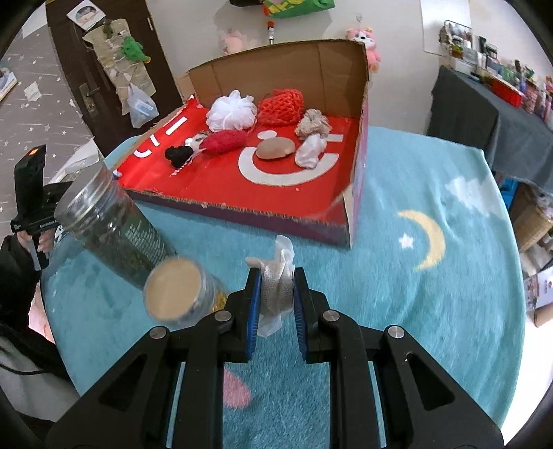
Relative to the camera, the scrunchie at 312,126 sits at a depth of 0.257 m.
Along the camera's viewing axis, the teal cloth at 432,293 is 0.128 m out.
Between the white sock at 309,152 and the spot at 189,120, the object deeper in the scene is the spot at 189,120.
When the black pompom at 178,155 and the beige-lidded jar at 172,293 are compared by camera distance, the farther is the black pompom.
